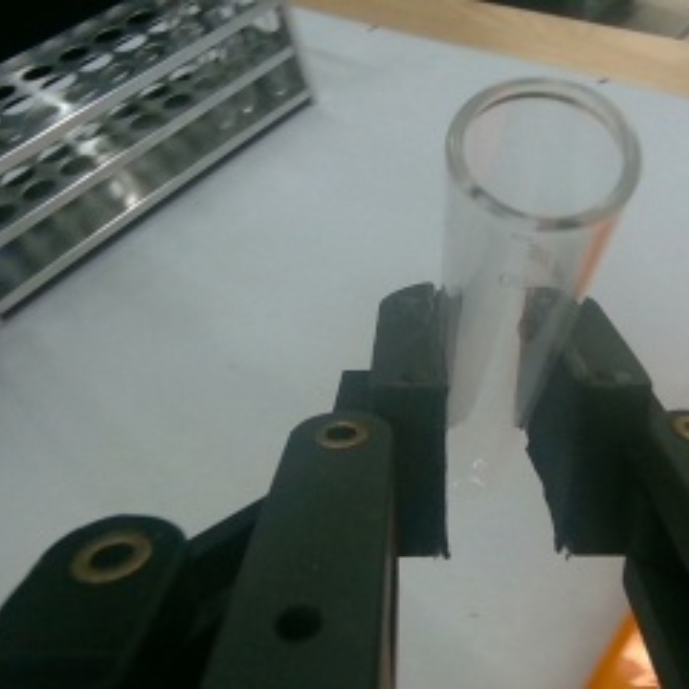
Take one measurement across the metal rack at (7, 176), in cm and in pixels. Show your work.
Physical span ≈ 11.9 cm
Opposite edges: (31, 50), (145, 211)
Span in pixels = sqrt((145 - 31)^2 + (211 - 50)^2) = 197 px
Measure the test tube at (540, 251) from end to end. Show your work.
Physical span ≈ 4.2 cm
Opposite edges: (537, 395), (544, 79)
Span in pixels = sqrt((544 - 537)^2 + (395 - 79)^2) = 316 px
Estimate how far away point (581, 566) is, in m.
0.210
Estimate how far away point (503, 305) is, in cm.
7.2
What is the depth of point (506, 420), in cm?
9.4
